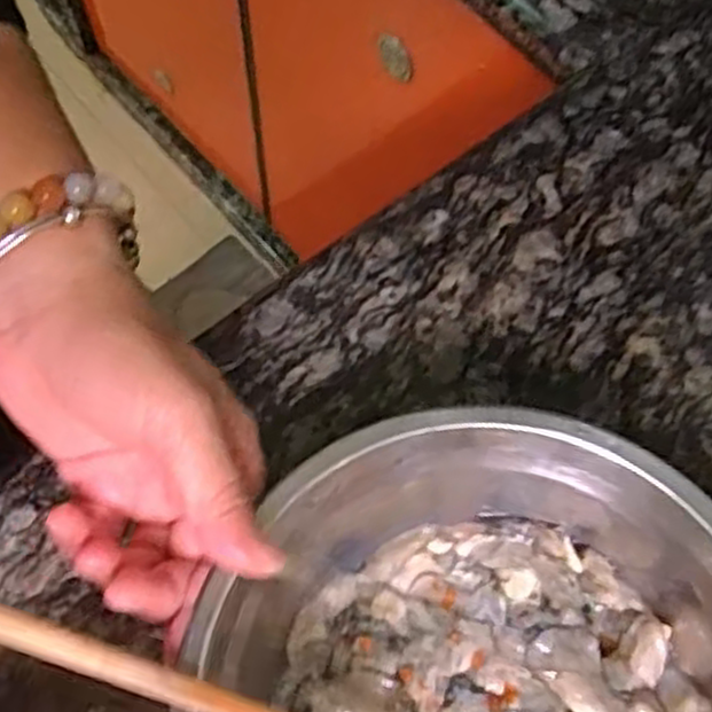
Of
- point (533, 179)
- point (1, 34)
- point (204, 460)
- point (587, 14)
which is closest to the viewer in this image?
point (204, 460)

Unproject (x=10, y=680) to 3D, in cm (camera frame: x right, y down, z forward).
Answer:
(-12.6, 11.9, 31.8)

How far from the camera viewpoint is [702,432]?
0.361 meters

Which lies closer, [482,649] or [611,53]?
[482,649]

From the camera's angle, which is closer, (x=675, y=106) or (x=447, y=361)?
(x=447, y=361)

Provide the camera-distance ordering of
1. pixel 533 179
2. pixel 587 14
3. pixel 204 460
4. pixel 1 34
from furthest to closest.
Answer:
1. pixel 587 14
2. pixel 533 179
3. pixel 1 34
4. pixel 204 460

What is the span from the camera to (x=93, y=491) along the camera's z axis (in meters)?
0.304

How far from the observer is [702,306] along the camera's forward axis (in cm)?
38.7

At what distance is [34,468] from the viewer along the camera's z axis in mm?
351

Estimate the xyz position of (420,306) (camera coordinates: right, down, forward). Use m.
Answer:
(0.029, -0.022, 0.386)

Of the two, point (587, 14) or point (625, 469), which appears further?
point (587, 14)

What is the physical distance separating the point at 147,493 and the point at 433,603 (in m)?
0.108

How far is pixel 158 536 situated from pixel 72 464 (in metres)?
0.039

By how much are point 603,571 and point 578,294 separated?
0.131m

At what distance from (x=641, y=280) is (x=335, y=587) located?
19.8 centimetres

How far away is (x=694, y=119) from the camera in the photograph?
430mm

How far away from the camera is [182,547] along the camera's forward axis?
0.294 meters

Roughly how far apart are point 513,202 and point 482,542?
6.74 inches

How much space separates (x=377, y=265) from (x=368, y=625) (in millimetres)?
162

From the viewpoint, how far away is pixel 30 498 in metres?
0.345

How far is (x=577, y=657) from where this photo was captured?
0.292 meters

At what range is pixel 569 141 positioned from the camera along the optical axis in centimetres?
42.1

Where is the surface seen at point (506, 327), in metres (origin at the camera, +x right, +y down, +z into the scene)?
(0.067, -0.013, 0.382)
